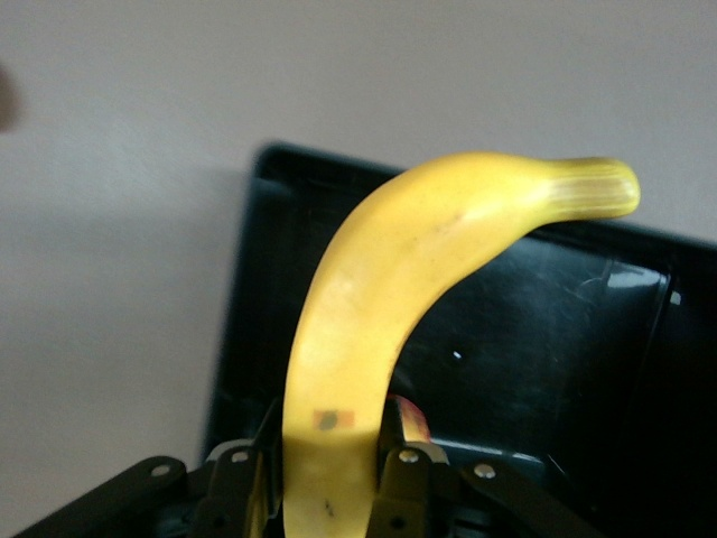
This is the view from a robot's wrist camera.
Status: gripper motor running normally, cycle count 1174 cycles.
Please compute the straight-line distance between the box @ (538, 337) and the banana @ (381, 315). about 254 mm
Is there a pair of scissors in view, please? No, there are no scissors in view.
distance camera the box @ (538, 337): about 341 mm
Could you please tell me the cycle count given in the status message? The cycle count is 1174 cycles.
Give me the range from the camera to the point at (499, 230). about 128 mm
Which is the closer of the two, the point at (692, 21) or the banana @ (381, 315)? the banana @ (381, 315)
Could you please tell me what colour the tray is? The tray is black.
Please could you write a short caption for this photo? Banana held above a tray
